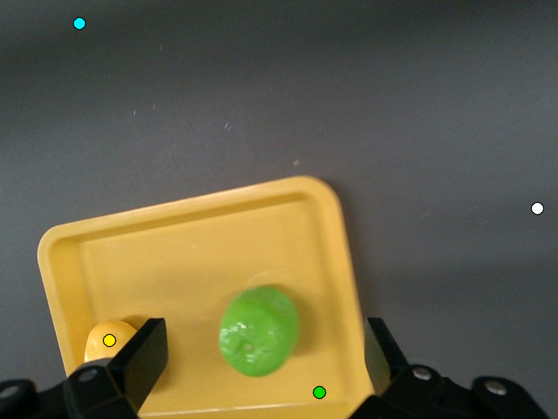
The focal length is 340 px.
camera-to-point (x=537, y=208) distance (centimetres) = 29.7
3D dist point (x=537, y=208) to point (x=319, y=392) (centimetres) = 27.1
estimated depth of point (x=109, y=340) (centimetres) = 31.8
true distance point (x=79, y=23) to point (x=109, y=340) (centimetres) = 32.1
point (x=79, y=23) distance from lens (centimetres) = 34.5
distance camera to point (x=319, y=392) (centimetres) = 34.4
